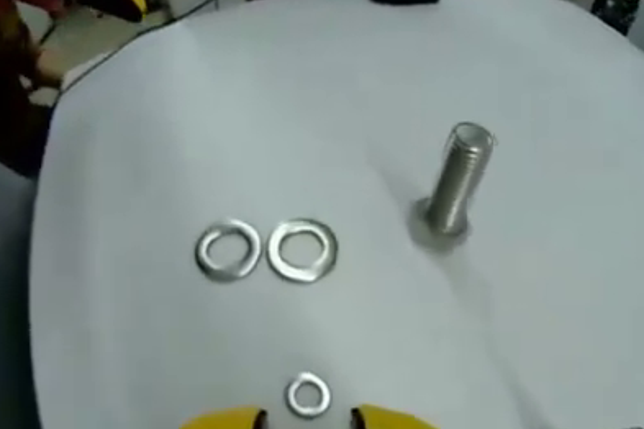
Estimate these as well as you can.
How much is the width of the small washer near <310, 393>? Report lengths in centimetres. Answer in a sentence.

A gripper closing on the small washer near <310, 393> needs an opening of about 1.9 cm.

Say the depth of the small washer near <310, 393>. Report lengths in centimetres. Answer in a sentence.

The camera depth at the small washer near <310, 393> is 14.0 cm.

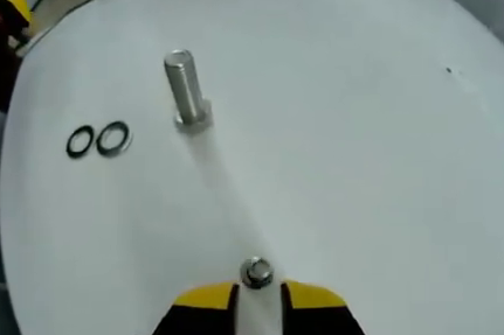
How much is the width of the small bolt near <257, 272>? Report lengths in centimetres. Answer in a sentence.

A gripper closing on the small bolt near <257, 272> needs an opening of about 2.0 cm.

Say the depth of the small bolt near <257, 272>. Report lengths in centimetres. Answer in a sentence.

The camera depth at the small bolt near <257, 272> is 14.5 cm.

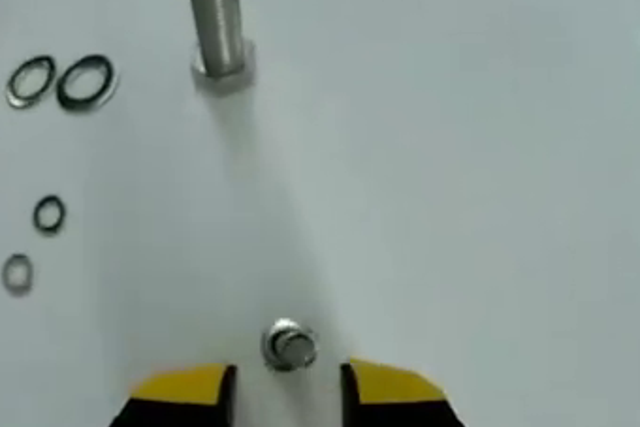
Say the depth of the small bolt near <288, 345>. Report lengths in centimetres. Answer in a sentence.

The camera depth at the small bolt near <288, 345> is 14.6 cm.

